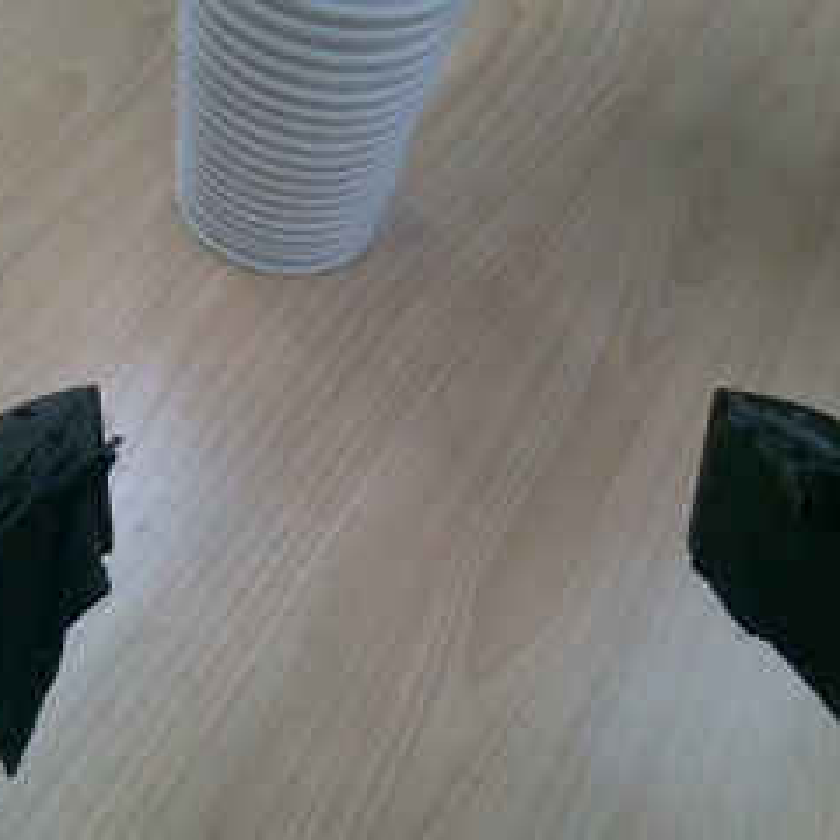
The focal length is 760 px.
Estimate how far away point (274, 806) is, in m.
0.178
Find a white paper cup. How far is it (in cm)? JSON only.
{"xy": [306, 71], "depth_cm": 18.2}
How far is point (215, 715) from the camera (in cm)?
18.4
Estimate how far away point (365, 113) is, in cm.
19.7
